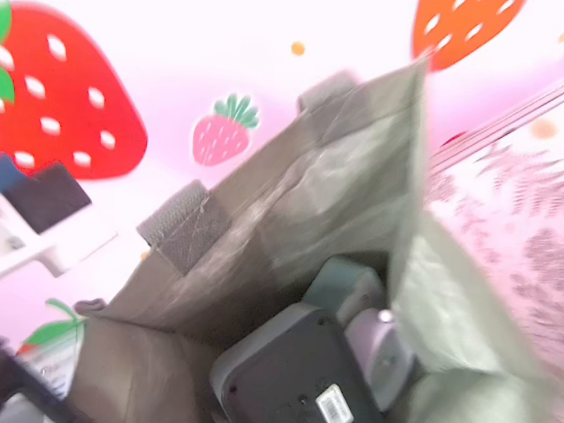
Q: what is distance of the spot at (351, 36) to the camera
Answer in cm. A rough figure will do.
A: About 49 cm.
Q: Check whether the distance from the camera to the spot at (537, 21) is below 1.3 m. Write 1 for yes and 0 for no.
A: 1
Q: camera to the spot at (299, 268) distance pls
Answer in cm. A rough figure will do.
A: About 40 cm.
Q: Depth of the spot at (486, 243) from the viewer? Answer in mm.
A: About 483 mm.
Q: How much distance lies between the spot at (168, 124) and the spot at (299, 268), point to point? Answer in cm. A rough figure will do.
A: About 22 cm.
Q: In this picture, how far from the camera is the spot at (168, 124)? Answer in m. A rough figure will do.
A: About 0.50 m.
